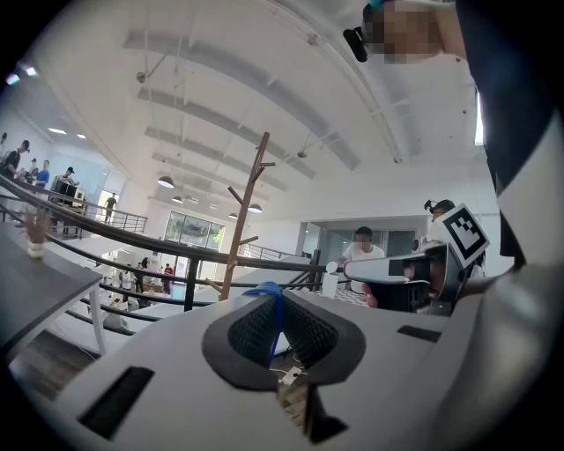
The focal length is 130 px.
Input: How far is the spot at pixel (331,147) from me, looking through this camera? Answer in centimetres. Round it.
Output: Depth: 274 centimetres.
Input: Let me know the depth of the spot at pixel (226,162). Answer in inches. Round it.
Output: Roughly 160 inches from the viewpoint.
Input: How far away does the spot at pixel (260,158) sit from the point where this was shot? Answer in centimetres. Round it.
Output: Close to 60 centimetres.
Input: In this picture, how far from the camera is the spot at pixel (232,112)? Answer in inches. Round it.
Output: Maybe 94 inches.
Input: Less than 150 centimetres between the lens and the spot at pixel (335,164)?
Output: nope
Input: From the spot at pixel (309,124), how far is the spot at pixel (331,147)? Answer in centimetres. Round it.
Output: That's roughly 79 centimetres.
